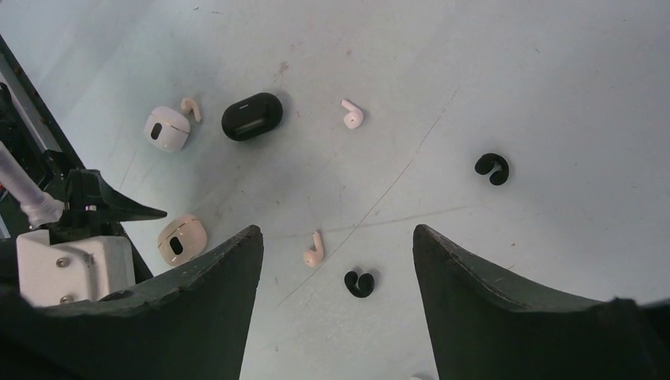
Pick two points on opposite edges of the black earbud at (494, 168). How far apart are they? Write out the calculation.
Real span ≈ 2.6 cm
Edges: (480, 157), (507, 178)
Apparent span = √((507 − 480)² + (178 − 157)²) = 34 px
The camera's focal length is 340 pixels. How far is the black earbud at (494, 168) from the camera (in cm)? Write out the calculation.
Depth = focal length × real span / apparent span = 340 × 2.6 / 34 = 26.0 cm
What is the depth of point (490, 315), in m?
0.07
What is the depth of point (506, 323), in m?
0.07
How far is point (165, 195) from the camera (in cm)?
38.6
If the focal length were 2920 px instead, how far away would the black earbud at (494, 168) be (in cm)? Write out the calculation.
Depth = focal length × real span / apparent span = 2920 × 2.6 / 34 = 223.3 cm
